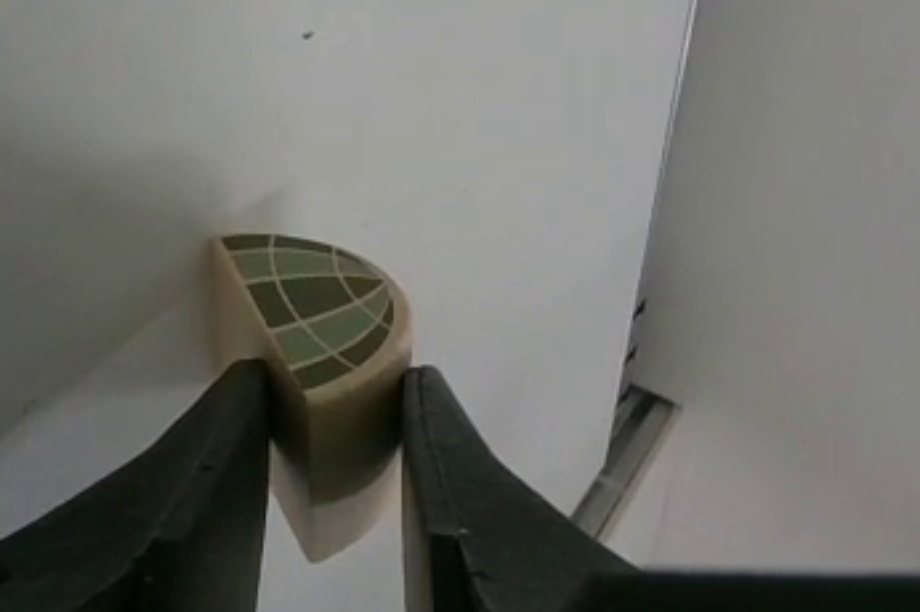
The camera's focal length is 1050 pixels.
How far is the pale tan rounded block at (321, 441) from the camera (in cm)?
15.7
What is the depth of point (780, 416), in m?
0.527
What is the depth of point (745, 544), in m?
0.584
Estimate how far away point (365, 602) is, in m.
0.273
